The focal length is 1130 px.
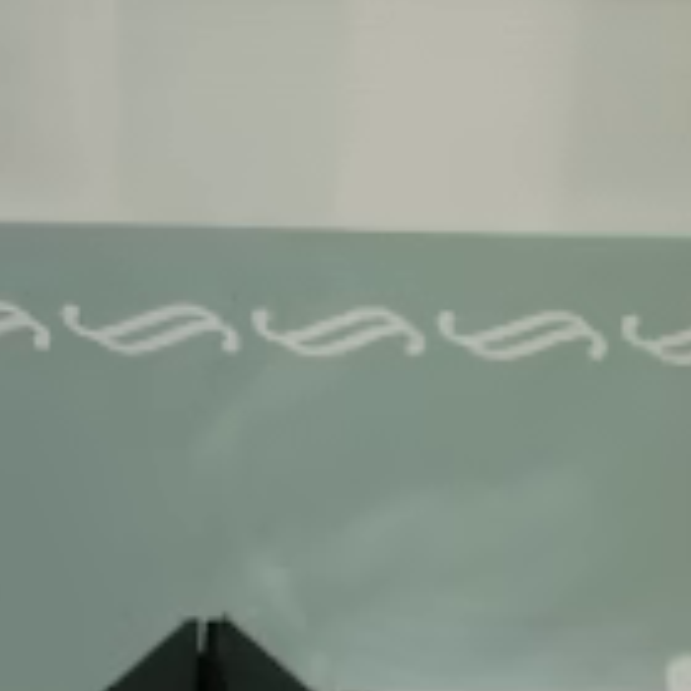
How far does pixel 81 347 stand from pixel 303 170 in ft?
0.185

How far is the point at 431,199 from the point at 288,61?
39 mm

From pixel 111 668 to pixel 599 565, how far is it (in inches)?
4.42

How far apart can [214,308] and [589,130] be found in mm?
80

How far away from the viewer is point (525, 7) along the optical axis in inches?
8.72

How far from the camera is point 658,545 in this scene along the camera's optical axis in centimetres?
26.1

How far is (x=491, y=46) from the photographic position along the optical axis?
0.730 ft

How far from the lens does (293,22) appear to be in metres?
0.214

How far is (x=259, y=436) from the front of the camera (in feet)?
0.778

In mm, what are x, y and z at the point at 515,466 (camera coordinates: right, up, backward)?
(36, -26, -250)

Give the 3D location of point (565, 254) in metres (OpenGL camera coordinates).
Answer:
(0.044, 0.018, -0.237)

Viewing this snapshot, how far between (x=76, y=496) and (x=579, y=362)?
0.109 m

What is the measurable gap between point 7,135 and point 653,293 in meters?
0.133

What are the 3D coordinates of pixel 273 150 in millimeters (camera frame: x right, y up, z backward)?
(-14, 37, -220)

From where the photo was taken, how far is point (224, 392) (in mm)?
233

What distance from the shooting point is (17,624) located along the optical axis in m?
0.239

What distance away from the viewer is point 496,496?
0.824 feet

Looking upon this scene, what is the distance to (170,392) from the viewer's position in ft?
0.757
